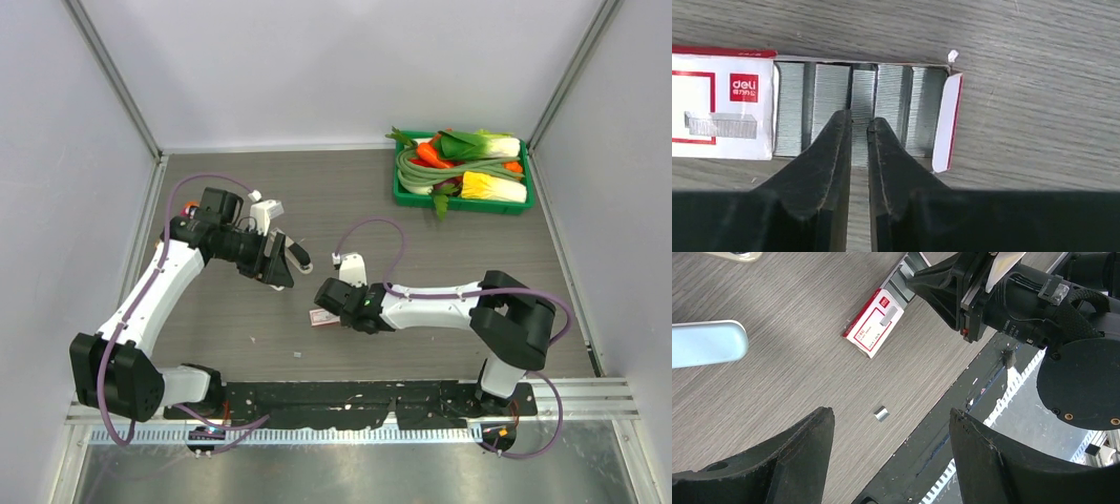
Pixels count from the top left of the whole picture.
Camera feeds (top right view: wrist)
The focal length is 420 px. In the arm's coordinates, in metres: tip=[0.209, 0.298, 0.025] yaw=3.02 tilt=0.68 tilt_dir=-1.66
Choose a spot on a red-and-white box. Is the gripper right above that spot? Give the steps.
Red-and-white box: pixel (679, 98)
Going straight down, the gripper lands at: (860, 117)
Error right in the image ≈ -0.063 m
Error up in the image ≈ 0.008 m
Image right, in the arm's axes = (cos(yaw), sin(yaw)) = (cos(3.02), sin(3.02)) = (-0.993, 0.121)
Image up, in the arm's axes = (-sin(yaw), cos(yaw)) = (-0.121, -0.993)
Move = error right × image right + error up × image up = -0.063 × (-0.993, 0.121) + 0.008 × (-0.121, -0.993) = (0.062, -0.016) m
Target = tip + move = (0.209, 0.298) + (0.062, -0.016) = (0.271, 0.282) m
Distance to move = √(0.062² + (-0.016)²) = 0.064 m
Lined up (within 0.02 m)? 0.064 ≥ 0.02, so no
